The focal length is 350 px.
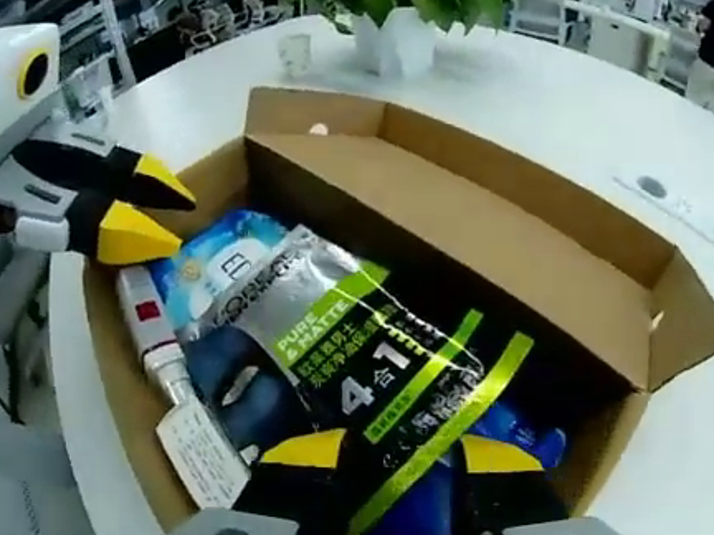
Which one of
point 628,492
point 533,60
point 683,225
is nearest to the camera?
point 628,492

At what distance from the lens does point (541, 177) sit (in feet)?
0.77

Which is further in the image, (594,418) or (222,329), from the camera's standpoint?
(222,329)

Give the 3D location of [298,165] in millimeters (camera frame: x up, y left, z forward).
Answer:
(61, 36, 203)

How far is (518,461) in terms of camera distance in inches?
2.82

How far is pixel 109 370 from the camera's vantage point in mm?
136

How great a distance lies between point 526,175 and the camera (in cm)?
24.4

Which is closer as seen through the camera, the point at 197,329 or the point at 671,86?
the point at 197,329

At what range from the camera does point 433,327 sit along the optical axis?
0.14 meters

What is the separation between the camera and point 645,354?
0.11 meters

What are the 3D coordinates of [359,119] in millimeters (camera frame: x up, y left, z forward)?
(143, 0, 318)

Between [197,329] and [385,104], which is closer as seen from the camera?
[197,329]

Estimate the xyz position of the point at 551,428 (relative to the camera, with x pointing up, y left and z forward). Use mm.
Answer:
(-72, -84, 125)

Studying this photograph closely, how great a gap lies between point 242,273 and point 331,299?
0.296 feet

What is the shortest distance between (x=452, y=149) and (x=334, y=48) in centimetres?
64.9

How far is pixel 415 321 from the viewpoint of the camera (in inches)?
5.77

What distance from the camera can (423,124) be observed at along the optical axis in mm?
301

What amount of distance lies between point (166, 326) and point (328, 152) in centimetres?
16.1

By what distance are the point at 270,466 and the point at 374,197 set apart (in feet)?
0.45

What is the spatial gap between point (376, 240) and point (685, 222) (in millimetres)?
336

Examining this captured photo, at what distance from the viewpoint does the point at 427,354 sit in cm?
13.3

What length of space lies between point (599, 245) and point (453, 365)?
17.4cm

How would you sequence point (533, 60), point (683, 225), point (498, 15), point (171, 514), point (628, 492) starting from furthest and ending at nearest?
point (533, 60) → point (498, 15) → point (683, 225) → point (628, 492) → point (171, 514)
